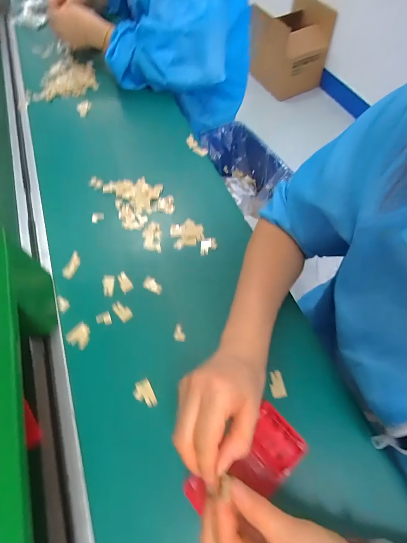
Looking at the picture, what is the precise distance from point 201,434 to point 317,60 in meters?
1.903

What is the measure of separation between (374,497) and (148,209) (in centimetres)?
46.6

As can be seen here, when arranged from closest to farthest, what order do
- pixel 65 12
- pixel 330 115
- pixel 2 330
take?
pixel 2 330 → pixel 65 12 → pixel 330 115

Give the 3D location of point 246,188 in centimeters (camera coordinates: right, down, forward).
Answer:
(11.9, -23.3, 81.8)

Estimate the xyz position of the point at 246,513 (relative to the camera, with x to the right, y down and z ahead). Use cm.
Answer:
(3.0, 17.3, 20.9)

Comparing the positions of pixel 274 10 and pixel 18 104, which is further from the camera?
pixel 274 10

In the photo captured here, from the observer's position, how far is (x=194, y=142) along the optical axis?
0.557 meters

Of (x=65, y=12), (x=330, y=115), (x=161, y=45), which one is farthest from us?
(x=330, y=115)

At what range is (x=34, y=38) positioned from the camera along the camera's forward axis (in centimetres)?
75.2

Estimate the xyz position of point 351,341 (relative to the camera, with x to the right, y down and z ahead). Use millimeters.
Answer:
(156, 73, 307)

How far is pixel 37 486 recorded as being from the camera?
0.294 metres

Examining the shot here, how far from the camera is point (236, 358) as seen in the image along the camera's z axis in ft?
0.856

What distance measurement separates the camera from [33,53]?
0.740m

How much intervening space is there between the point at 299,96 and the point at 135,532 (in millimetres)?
1950

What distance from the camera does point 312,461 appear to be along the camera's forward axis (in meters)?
0.332

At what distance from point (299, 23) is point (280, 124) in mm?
449

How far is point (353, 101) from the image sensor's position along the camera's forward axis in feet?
5.582

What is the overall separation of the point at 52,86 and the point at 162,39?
278mm

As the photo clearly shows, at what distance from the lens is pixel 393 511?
0.958 feet

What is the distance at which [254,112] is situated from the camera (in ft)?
5.333

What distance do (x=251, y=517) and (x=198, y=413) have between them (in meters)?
0.078

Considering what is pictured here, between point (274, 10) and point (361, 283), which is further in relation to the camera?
point (274, 10)

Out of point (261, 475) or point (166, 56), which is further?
point (166, 56)
